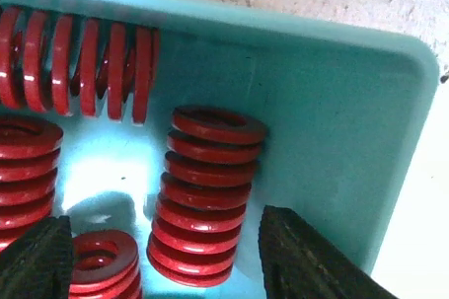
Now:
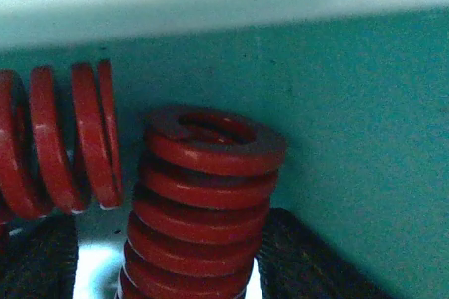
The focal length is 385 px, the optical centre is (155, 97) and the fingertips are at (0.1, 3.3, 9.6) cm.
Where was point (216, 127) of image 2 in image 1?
[219, 117]
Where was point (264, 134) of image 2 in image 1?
[252, 122]
